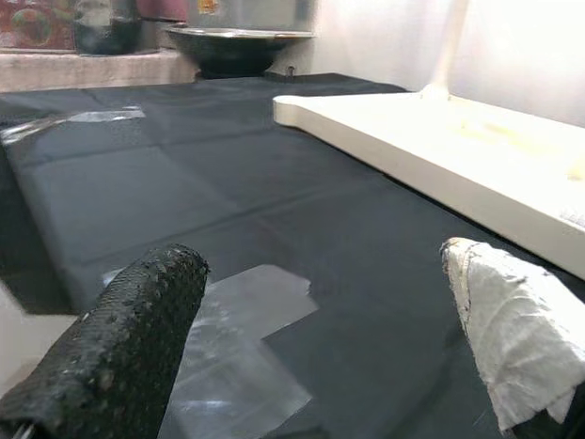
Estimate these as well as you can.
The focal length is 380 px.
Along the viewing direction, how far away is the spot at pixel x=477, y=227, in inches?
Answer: 13.6 in, roughly.
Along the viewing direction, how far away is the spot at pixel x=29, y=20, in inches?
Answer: 37.1 in, roughly.
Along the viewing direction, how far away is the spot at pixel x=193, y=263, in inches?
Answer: 3.8 in, roughly.
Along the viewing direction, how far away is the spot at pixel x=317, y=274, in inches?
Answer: 10.1 in, roughly.
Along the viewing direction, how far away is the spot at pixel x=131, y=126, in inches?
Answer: 19.1 in, roughly.
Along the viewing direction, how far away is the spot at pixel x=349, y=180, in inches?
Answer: 16.2 in, roughly.
